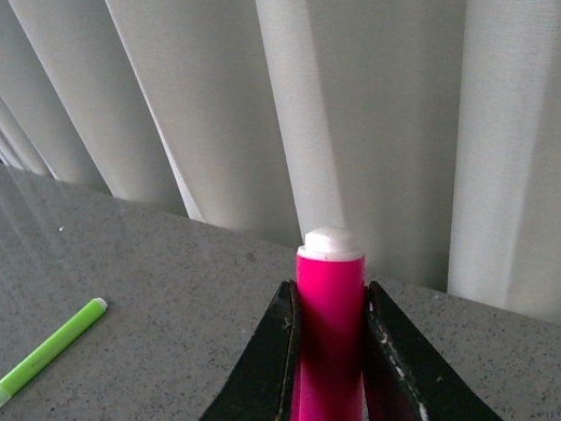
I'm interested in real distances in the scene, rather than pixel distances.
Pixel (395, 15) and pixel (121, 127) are 325 millimetres apart.
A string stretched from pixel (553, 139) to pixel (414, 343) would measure 199 millimetres.
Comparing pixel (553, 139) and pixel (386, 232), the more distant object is pixel (386, 232).
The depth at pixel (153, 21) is 343 millimetres.
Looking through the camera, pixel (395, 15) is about 270 millimetres away.
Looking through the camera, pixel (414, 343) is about 76 millimetres away.
